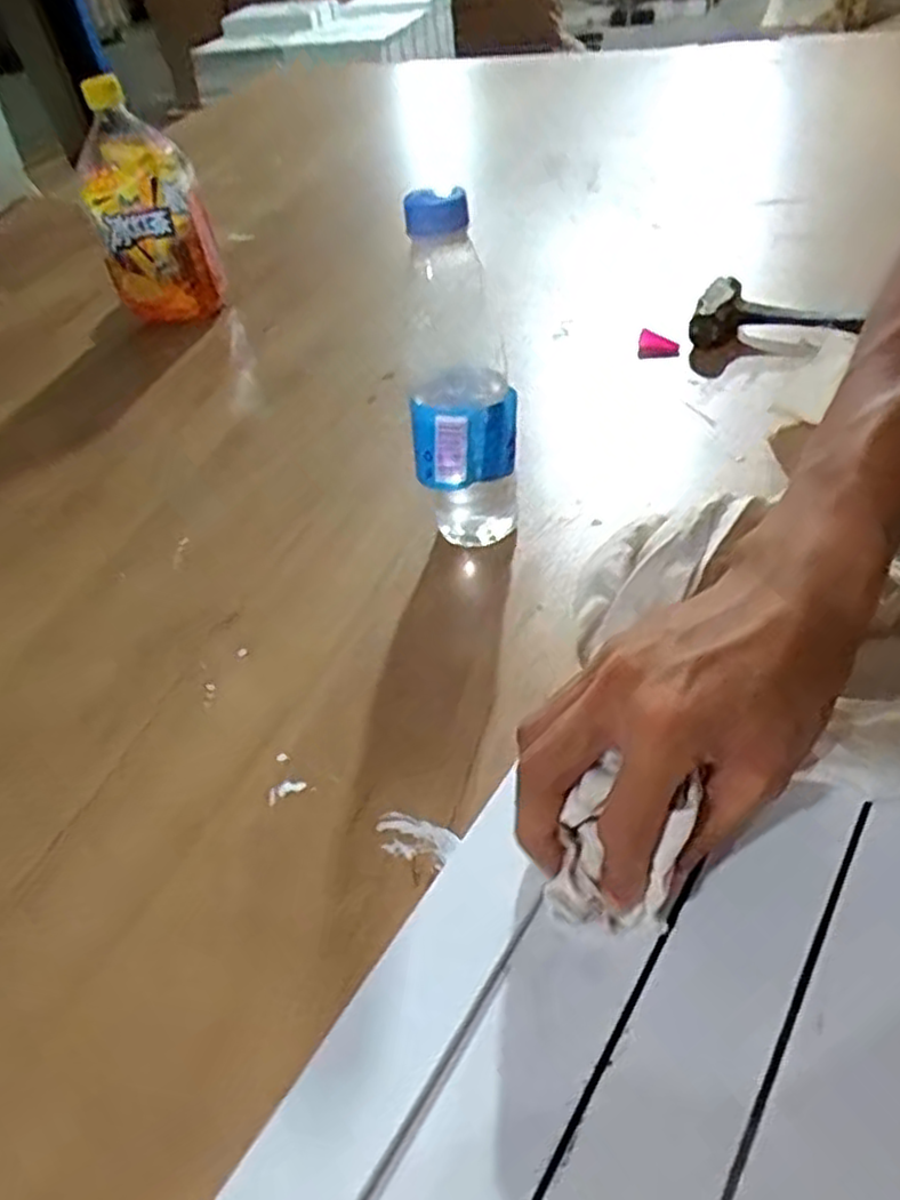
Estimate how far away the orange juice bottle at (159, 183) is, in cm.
75.0
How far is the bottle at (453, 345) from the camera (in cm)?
45.6
